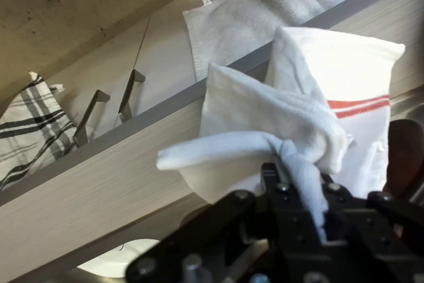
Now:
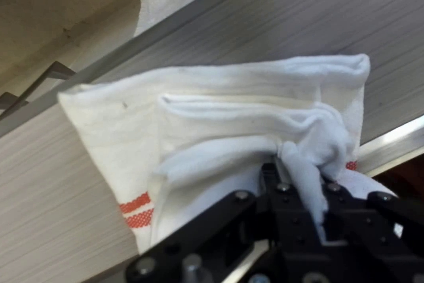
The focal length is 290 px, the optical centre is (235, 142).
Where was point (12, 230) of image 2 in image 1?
[149, 167]
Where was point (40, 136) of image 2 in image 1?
[176, 120]
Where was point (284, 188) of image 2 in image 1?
on the gripper
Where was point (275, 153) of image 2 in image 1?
moved
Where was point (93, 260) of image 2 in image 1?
[183, 187]
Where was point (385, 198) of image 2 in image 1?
on the gripper
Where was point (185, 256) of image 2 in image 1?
on the gripper
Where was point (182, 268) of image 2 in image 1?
on the gripper
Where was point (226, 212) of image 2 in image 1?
on the gripper
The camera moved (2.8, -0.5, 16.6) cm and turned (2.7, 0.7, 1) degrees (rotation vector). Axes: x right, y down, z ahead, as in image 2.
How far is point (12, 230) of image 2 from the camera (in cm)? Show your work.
In image 1: (149, 167)
Lens distortion: small
Without the rotation = (149, 167) rotated by (-2.7, -0.7, -1) degrees = (145, 182)
Shift in x = 145 - 12 = 133 px
Pixels from centre = 145 - 235 = -90 px
Depth = (focal length * move right - pixels from centre * move ahead) / shift = (290 * 2.8 - (-90) * 16.6) / 133 = (812 - (-1494)) / 133 = 2306 / 133 = 17.3 cm
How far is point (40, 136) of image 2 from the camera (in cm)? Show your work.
In image 1: (176, 120)
Lens distortion: small
Without the rotation = (176, 120) rotated by (-2.7, -0.7, -1) degrees = (172, 135)
Shift in x = 172 - 40 = 132 px
Pixels from centre = 172 - 235 = -63 px
Depth = (focal length * move right - pixels from centre * move ahead) / shift = (290 * 2.8 - (-63) * 16.6) / 132 = (812 - (-1045.8)) / 132 = 1857.8 / 132 = 14.1 cm
